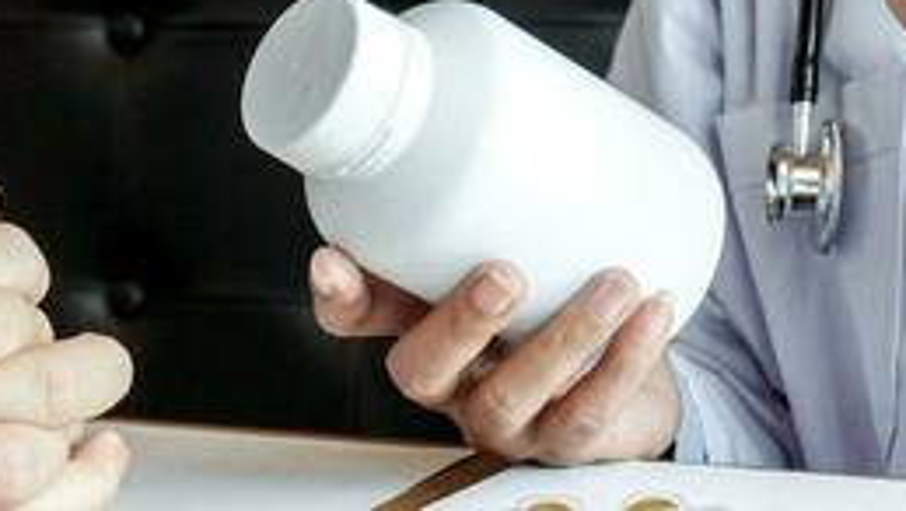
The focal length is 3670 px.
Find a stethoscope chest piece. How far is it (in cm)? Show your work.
Location: (809, 183)
Edges: (802, 120), (820, 250)
Apparent span = √((820 - 802)² + (250 - 120)²) = 131 px
Actual span ≈ 4.2 cm
Distance from the camera = focal length × actual span / apparent span = 3670 × 4.2 / 131 = 117.7 cm
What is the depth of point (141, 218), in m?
1.56
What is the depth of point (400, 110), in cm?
89.5
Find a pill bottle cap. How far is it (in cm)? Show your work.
Location: (337, 85)
Edges: (253, 141), (425, 36)
Apparent span = √((425 - 253)² + (141 - 36)²) = 202 px
Actual span ≈ 4.9 cm
Distance from the camera = focal length × actual span / apparent span = 3670 × 4.9 / 202 = 89.0 cm
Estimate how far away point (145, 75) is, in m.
1.55
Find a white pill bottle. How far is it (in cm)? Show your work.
Location: (477, 155)
Edges: (250, 68), (718, 250)
Apparent span = √((718 - 250)² + (250 - 68)²) = 502 px
Actual span ≈ 12.6 cm
Distance from the camera = focal length × actual span / apparent span = 3670 × 12.6 / 502 = 92.1 cm
